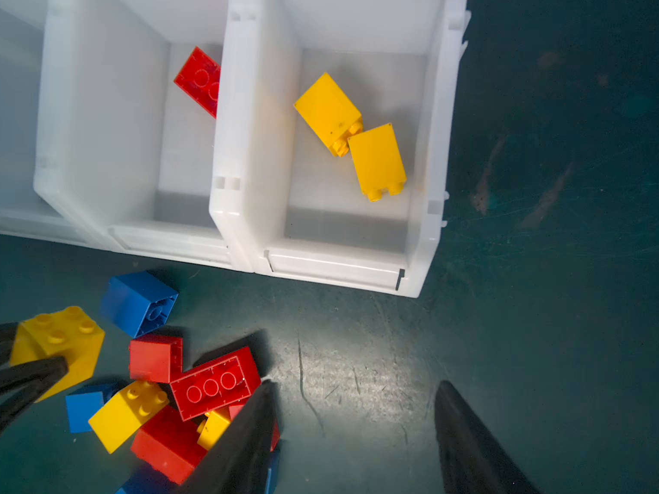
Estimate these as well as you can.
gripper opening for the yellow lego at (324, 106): 4.2cm.
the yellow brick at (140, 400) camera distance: 24.2cm.
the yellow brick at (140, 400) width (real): 3.1cm.
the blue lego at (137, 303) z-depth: 23.1cm.
